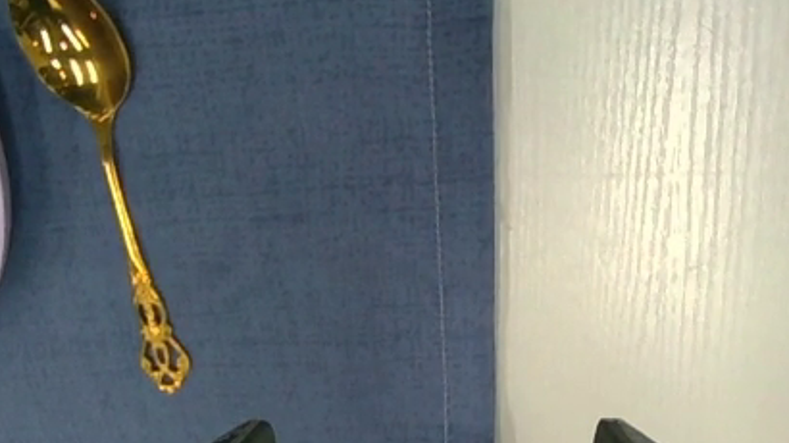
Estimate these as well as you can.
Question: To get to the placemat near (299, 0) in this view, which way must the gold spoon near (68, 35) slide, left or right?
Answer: right

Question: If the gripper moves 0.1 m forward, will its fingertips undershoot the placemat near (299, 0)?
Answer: yes

